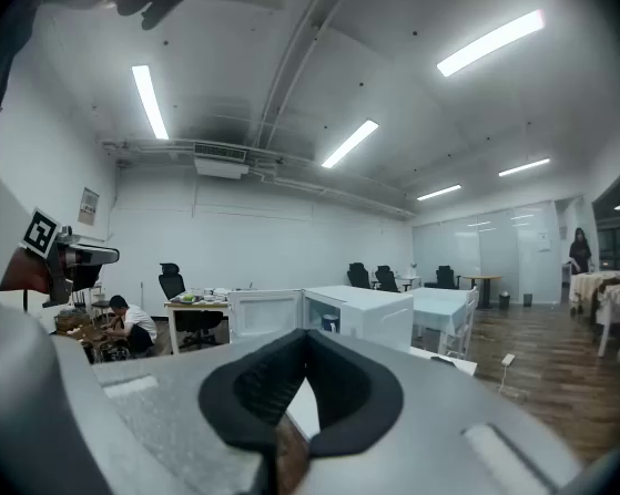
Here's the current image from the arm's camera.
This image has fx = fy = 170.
(1) Is the spot @ x=367, y=308 at less than 0.8 feet from the camera?
Solution: Nope.
(2) Camera distance of the point at x=271, y=185? Answer in a sentence.
Solution: The picture puts the point at x=271, y=185 at a depth of 12.3 feet.
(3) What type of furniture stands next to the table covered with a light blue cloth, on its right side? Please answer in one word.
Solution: Chair
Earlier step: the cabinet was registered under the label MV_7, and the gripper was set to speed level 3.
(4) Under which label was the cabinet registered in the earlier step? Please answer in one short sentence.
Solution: The cabinet was registered under the label MV_7.
(5) distance from the spot @ x=329, y=322 to the point at x=354, y=320? Answer in a sentence.
Solution: The distance of the spot @ x=329, y=322 from the point at x=354, y=320 is about 0.8 feet.
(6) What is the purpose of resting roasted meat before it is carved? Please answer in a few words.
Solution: To help retain its juices
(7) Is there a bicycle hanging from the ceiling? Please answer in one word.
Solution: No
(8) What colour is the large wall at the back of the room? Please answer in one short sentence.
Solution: The wall is white.
